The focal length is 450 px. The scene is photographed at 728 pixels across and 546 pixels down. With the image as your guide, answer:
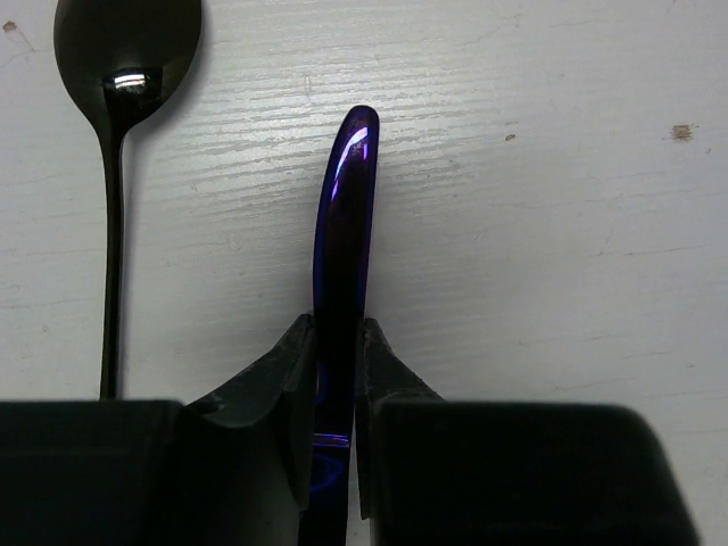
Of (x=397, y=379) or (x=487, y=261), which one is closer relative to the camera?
(x=397, y=379)

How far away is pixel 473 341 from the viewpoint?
0.153 meters

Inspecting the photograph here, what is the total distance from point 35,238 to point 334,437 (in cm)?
11.6

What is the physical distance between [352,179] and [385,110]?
0.025 meters

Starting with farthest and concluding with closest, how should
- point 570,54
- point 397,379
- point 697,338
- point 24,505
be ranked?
point 697,338 → point 570,54 → point 397,379 → point 24,505

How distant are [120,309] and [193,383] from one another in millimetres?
35

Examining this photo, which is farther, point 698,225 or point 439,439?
point 698,225

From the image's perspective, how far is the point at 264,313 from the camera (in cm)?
14.9

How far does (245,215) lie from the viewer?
14.1cm

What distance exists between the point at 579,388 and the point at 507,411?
0.474 ft

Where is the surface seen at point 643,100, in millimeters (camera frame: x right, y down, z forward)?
(89, -55, 137)

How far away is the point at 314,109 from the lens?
0.135 metres

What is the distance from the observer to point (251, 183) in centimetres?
13.9

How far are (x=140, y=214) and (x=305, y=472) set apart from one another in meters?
0.094

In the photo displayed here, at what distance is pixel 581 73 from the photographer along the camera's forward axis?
134 mm

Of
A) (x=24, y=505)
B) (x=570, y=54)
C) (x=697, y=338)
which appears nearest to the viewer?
(x=24, y=505)

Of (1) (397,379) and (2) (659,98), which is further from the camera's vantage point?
(2) (659,98)

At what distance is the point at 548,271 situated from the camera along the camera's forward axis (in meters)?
0.148

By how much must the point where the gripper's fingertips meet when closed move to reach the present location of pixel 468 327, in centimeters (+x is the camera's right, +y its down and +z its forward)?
(4.4, 0.0, 0.2)

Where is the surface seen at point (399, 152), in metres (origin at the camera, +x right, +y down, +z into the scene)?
(0.014, -0.039, 0.138)

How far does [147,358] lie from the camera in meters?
0.151

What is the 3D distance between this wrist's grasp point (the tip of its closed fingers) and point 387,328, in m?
0.016

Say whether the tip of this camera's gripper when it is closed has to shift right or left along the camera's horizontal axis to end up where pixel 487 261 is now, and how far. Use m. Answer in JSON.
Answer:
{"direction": "right", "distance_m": 0.049}

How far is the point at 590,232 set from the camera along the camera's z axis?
0.145 metres

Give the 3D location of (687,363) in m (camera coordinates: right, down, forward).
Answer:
(0.118, 0.031, 0.157)

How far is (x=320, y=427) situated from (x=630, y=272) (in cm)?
11.6

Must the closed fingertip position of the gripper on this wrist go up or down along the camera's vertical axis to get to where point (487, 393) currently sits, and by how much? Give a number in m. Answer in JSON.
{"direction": "down", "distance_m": 0.024}
